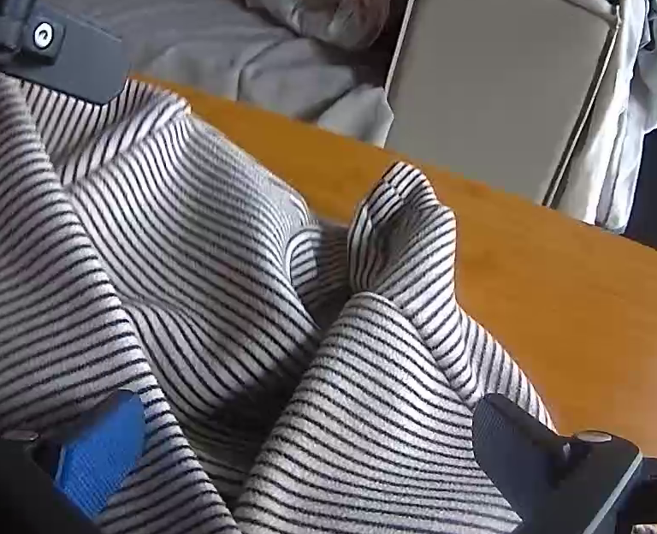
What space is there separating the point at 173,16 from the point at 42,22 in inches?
32.86

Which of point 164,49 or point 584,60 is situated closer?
point 584,60

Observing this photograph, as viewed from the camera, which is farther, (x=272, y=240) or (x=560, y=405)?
(x=560, y=405)

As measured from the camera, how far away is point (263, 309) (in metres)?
0.203

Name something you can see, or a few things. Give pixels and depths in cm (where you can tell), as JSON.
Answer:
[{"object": "garment", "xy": [128, 271]}, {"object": "table", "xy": [599, 288], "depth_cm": 34.1}]

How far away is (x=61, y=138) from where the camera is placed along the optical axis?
0.679 ft

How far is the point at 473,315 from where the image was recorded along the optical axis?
292mm

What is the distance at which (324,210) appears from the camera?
0.339 m

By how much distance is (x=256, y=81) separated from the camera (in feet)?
2.630

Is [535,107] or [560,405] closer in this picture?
[560,405]

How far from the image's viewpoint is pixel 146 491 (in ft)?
0.416

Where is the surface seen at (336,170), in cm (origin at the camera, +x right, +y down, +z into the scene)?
(0.5, -5.8, 38.3)

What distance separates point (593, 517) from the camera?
0.226 feet

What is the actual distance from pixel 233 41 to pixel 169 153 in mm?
684

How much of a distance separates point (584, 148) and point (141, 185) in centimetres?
70.6

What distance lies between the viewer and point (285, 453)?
0.152 m

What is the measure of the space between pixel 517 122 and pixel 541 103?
38 mm

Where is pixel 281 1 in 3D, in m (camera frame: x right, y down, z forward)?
(-0.069, -0.395, 0.892)
